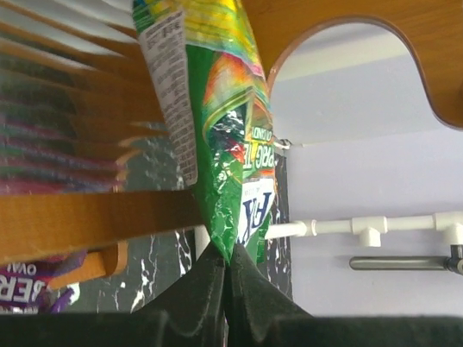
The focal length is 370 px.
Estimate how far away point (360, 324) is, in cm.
3.3
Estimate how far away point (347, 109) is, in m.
0.619
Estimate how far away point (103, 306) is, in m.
0.332
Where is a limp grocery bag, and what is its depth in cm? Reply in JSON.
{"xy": [192, 27], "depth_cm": 12.8}
